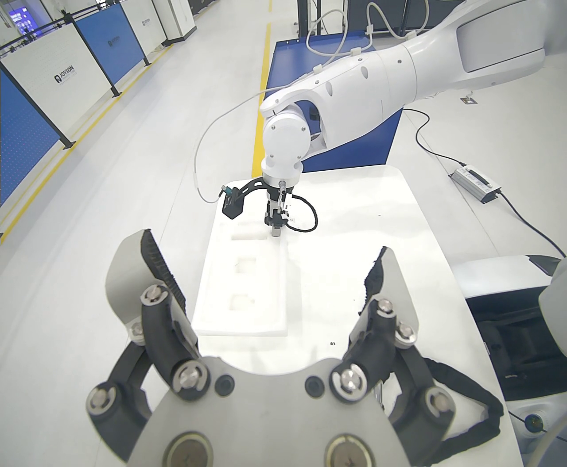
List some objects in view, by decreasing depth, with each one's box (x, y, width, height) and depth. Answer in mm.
white partition panel: [121, 0, 46, 56], 3842 mm
blue partition panel: [77, 4, 67, 80], 3112 mm
silver power adapter: [449, 165, 52, 38], 1220 mm
blue partition panel: [267, 31, 135, 141], 850 mm
white foam tray: [192, 191, 95, 145], 481 mm

